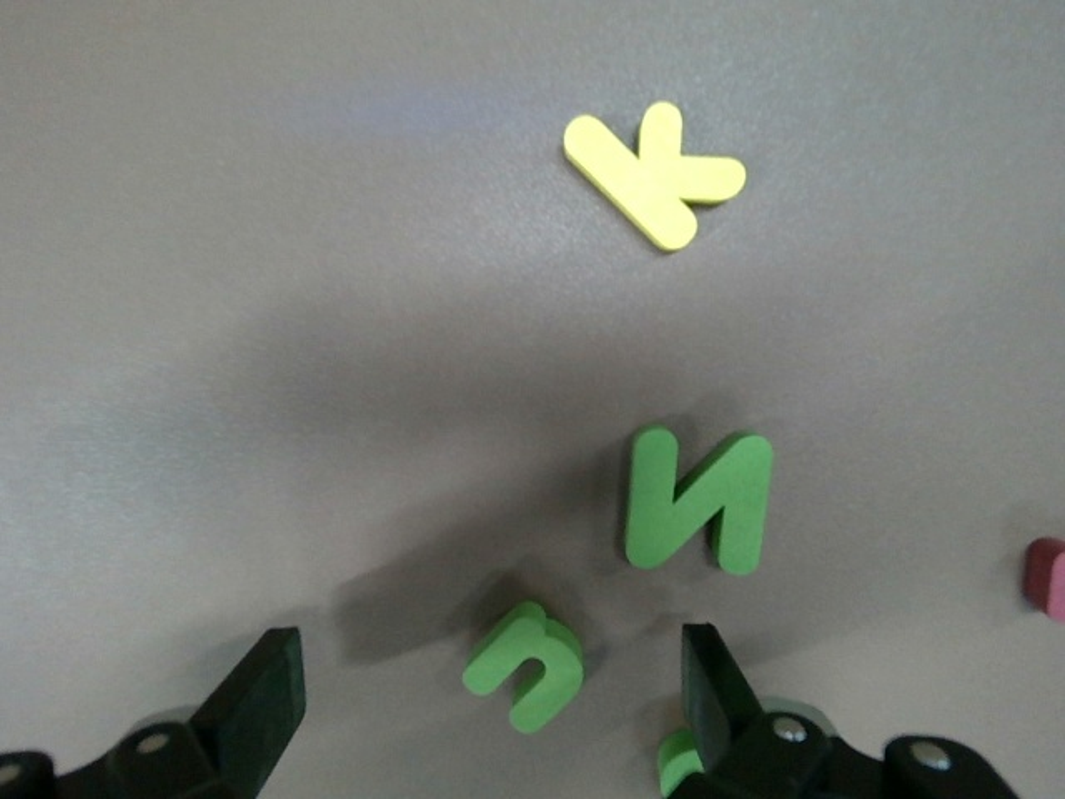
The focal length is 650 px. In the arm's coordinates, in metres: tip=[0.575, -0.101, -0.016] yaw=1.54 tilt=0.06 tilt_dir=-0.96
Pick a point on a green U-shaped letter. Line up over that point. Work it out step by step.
Green U-shaped letter: at (563, 668)
Going straight down, the gripper lands at: (493, 636)
Gap right in the picture ≈ 0.018 m
Gap up in the picture ≈ 0.001 m
Picture right, in the arm's axes = (cos(yaw), sin(yaw)) = (cos(1.54), sin(1.54)) = (0.031, 1.000)
Picture up, in the arm's axes = (-sin(yaw), cos(yaw)) = (-1.000, 0.031)
Move = gap right · picture right + gap up · picture up = 0.018 · (0.031, 1.000) + 0.001 · (-1.000, 0.031) = (0.000, 0.018) m
Goal = tip + move = (0.575, -0.101) + (0.000, 0.018) = (0.575, -0.083) m
Distance to move = √(0.000² + 0.018²) = 0.018 m
Already lined up (within 0.02 m)? 0.018 < 0.02, so yes
